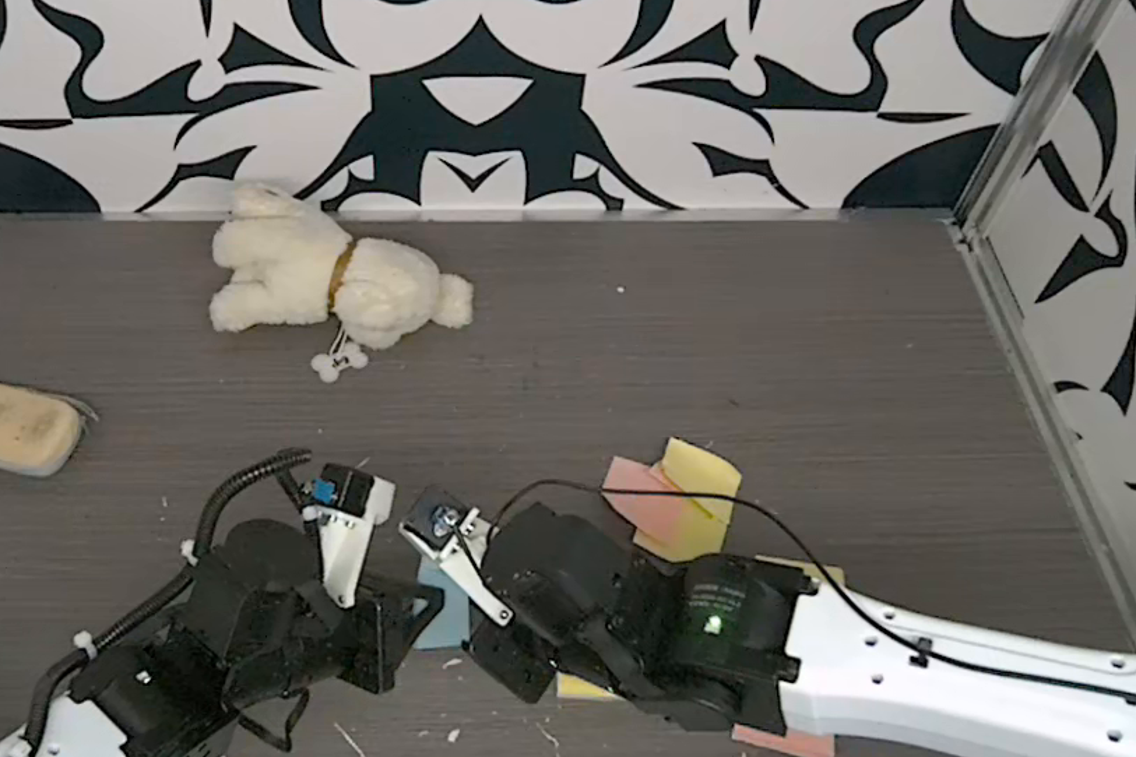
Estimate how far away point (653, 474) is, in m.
0.983
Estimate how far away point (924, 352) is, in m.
1.123
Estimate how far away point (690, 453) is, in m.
1.016
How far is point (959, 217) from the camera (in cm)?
125.7
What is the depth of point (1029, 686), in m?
0.468
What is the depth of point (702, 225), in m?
1.234
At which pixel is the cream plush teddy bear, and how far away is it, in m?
(277, 253), 1.054 m
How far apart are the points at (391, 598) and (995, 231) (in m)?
0.923
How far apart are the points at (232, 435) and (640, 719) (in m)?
0.477
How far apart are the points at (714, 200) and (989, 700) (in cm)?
85.8
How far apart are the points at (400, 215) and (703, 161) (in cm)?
35.6
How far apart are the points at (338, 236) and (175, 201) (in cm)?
25.5
